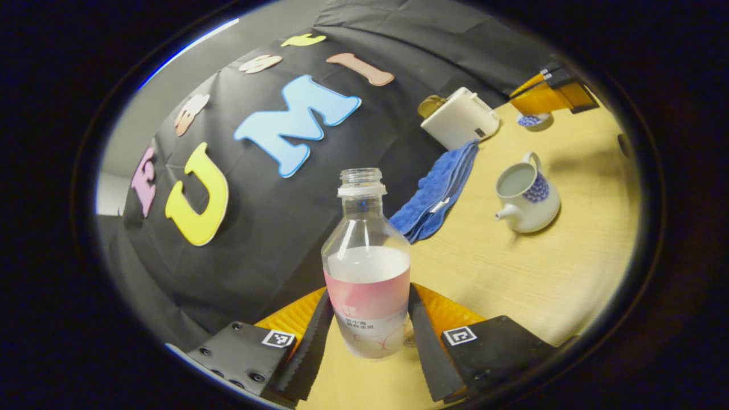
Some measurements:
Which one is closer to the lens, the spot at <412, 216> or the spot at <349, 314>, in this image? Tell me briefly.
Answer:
the spot at <349, 314>
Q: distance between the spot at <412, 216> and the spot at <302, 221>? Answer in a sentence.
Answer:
It comes to 318 millimeters.
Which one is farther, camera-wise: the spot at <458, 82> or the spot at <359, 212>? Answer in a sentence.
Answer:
It would be the spot at <458, 82>.
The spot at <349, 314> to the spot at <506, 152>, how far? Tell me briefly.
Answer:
Estimated: 452 millimeters.
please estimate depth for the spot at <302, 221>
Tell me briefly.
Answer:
520 millimeters from the camera.
